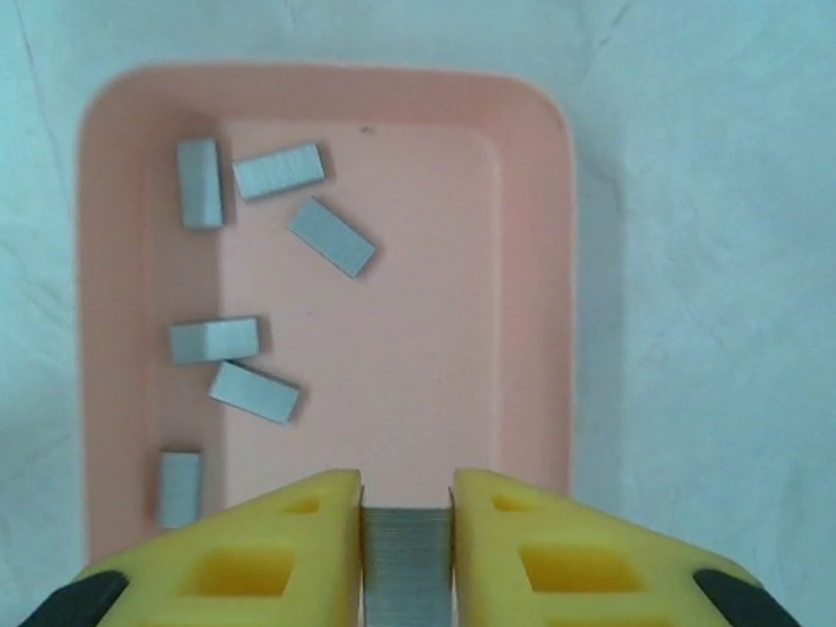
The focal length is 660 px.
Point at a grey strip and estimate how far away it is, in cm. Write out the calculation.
Position in the image: (407, 540)
Edges: (363, 582), (450, 582)
Size in pixels = 450 - 363 = 87 px
Real size ≈ 1.1 cm
Distance from the camera = focal length × real size / size in pixels = 660 × 1.1 / 87 = 8.3 cm
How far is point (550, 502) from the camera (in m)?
0.08
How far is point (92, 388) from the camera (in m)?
0.17
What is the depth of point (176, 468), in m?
0.20
